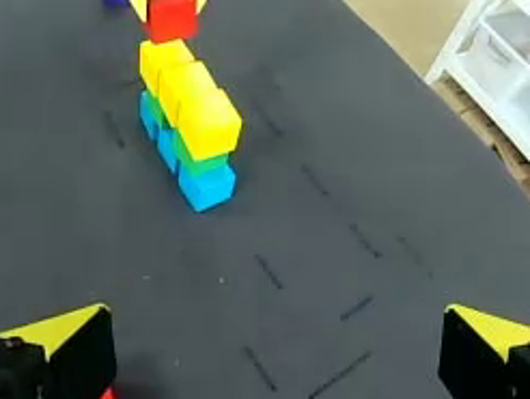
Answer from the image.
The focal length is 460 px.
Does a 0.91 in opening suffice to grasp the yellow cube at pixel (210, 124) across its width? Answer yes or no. no
